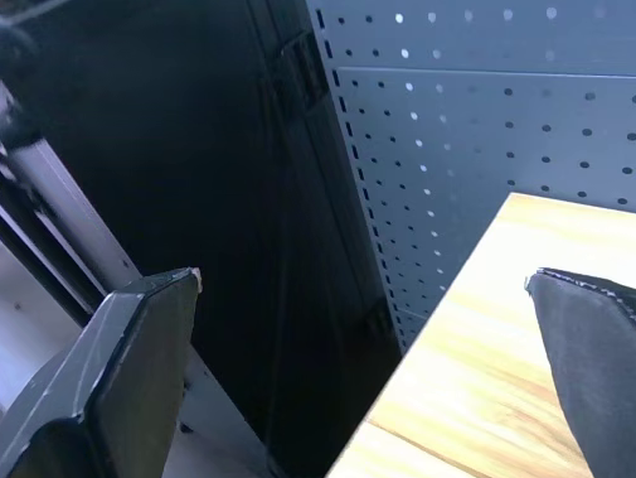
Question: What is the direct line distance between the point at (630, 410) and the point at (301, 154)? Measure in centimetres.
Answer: It comes to 54.3 centimetres.

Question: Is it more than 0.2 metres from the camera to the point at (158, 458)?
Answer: No.

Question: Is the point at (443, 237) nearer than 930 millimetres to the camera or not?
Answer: Yes.

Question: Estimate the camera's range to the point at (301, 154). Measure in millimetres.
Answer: 597 millimetres, roughly.

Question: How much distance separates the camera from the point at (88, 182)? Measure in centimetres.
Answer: Roughly 40.7 centimetres from the viewpoint.

